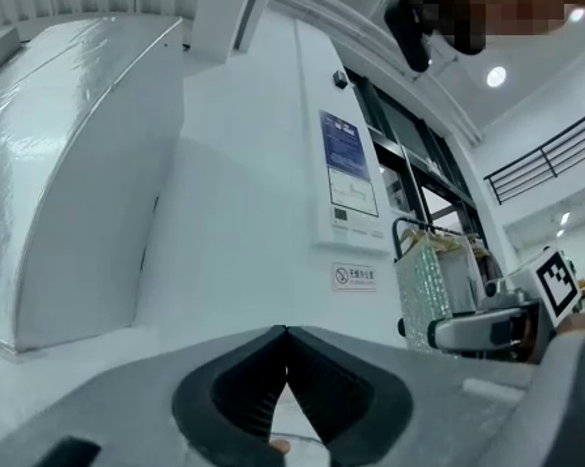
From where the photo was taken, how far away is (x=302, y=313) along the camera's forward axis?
0.648m

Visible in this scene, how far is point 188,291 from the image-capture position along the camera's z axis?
19.92 inches

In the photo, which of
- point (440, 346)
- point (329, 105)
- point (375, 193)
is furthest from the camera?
point (329, 105)

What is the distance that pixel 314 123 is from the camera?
998 mm

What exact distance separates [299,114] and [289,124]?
14.8 centimetres

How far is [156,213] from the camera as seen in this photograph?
20.80 inches

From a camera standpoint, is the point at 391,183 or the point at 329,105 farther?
the point at 391,183

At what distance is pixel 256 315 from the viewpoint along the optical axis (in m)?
0.575

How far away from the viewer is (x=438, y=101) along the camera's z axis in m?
3.214

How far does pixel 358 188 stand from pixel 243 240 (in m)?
0.639

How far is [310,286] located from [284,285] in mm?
104

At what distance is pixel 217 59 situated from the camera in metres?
0.879

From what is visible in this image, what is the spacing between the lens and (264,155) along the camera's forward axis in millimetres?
800

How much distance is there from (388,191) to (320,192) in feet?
4.483

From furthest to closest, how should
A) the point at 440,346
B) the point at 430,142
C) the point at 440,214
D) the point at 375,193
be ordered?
the point at 430,142 > the point at 440,214 > the point at 375,193 > the point at 440,346

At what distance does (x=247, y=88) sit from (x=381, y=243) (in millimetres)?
1078

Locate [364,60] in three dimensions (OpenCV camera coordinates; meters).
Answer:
(1.208, -2.823, 2.503)

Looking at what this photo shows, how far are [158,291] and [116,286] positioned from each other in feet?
0.552

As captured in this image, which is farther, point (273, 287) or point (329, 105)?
point (329, 105)

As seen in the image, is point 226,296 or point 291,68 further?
point 291,68

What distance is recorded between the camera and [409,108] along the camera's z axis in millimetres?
3293

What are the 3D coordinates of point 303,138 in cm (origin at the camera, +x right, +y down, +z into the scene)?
(5.9, -48.8, 95.6)

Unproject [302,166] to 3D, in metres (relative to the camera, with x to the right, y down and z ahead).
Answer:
(0.046, -0.312, 0.883)
